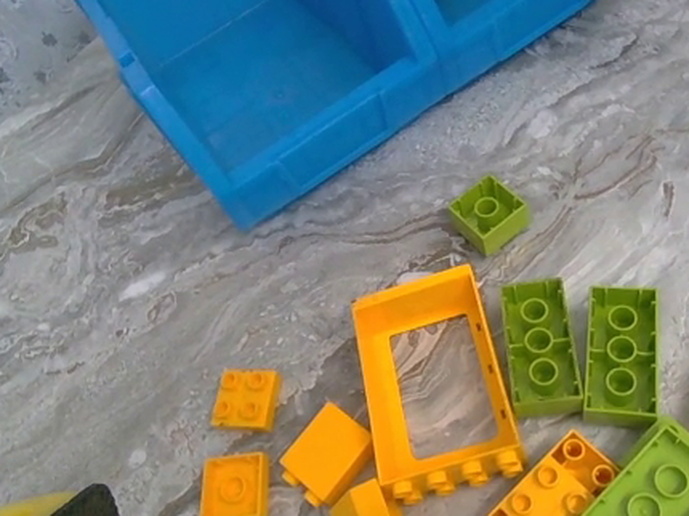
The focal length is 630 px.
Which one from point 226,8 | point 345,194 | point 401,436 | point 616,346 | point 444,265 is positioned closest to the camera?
point 616,346

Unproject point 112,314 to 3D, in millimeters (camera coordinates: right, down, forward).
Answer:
(-146, 37, 414)

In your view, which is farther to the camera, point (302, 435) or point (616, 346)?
point (302, 435)

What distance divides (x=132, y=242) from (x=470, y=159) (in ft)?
0.77

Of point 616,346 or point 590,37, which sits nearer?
point 616,346

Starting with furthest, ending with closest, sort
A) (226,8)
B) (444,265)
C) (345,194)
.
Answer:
(226,8) > (345,194) > (444,265)

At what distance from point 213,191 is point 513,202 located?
0.16 metres

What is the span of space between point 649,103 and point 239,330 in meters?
0.28

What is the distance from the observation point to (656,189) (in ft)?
1.11

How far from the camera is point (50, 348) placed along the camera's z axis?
1.361 feet

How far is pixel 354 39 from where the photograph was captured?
0.45m

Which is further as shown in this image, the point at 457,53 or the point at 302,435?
the point at 457,53

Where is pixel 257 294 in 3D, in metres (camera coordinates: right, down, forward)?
(-0.052, 0.022, 0.387)

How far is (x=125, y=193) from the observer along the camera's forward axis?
0.47 meters

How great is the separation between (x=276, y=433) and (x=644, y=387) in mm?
187

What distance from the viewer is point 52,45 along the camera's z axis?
1.947 ft

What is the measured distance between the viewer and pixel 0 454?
0.38 meters

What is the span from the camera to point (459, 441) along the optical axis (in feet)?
0.98

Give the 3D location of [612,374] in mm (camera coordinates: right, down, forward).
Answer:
(122, 53, 273)

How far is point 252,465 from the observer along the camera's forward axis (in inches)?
12.49

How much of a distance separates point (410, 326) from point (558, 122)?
0.16 metres

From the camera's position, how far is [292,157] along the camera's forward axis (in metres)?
0.37

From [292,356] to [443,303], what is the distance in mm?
92
